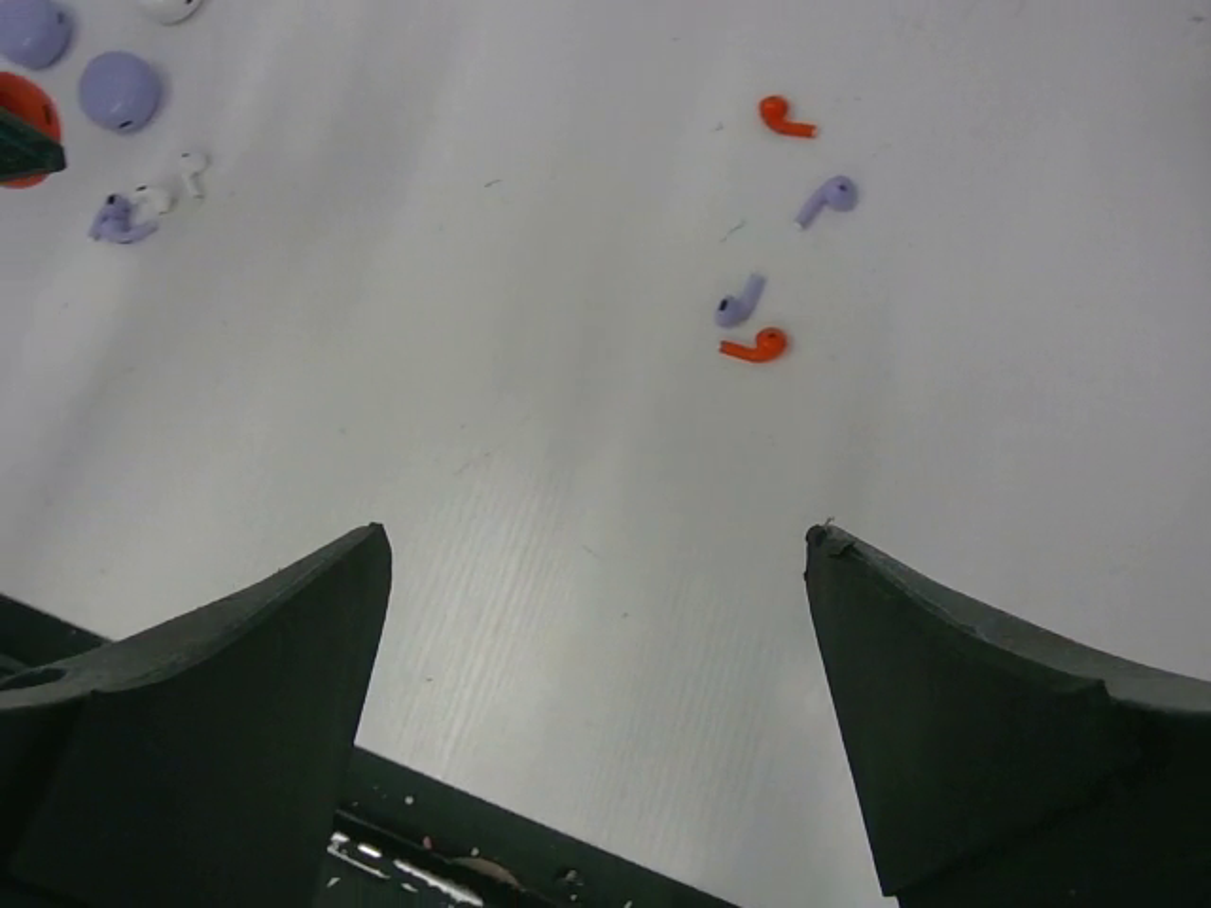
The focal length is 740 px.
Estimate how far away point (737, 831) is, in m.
0.33
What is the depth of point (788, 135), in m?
0.38
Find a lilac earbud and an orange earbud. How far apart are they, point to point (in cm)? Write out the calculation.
Lilac earbud: at (839, 193), depth ≈ 35.9 cm
Orange earbud: at (776, 108), depth ≈ 37.4 cm
Offset across the image ≈ 5.6 cm
Depth offset = 37.4 − 35.9 = 1.5 cm
Total distance = √(offset across the image² + depth offset²) = √(5.6² + 1.5²) = 5.8 cm
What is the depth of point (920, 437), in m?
0.34
